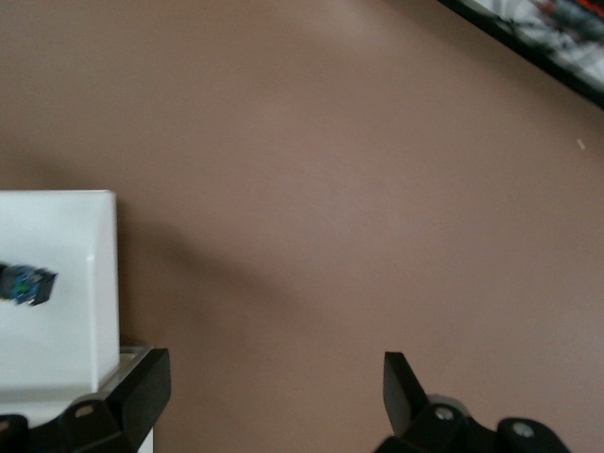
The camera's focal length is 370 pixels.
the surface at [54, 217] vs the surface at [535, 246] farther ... The surface at [535, 246]
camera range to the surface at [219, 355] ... 50.3 cm
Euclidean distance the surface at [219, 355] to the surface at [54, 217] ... 26.7 cm
